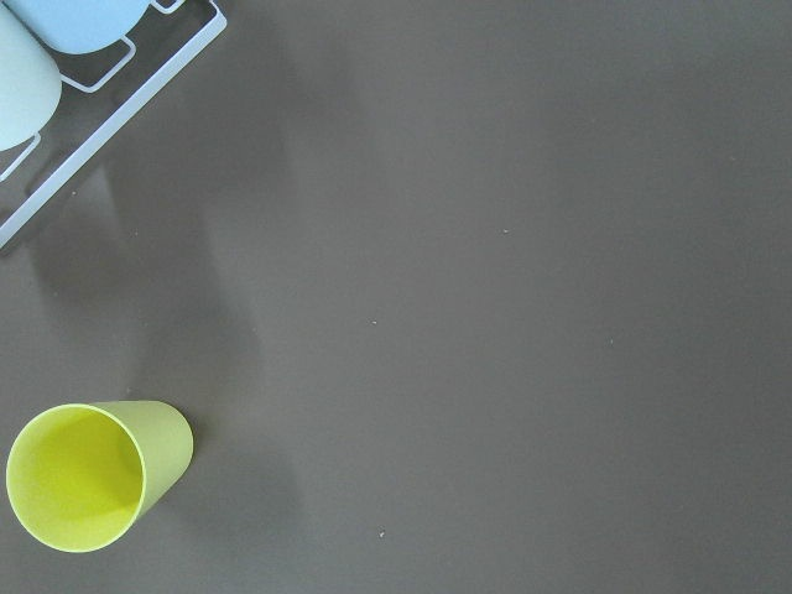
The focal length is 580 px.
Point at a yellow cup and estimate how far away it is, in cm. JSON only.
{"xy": [89, 467], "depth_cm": 34.2}
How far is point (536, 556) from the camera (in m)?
0.350
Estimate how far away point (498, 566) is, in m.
0.351
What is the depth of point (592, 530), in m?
0.348
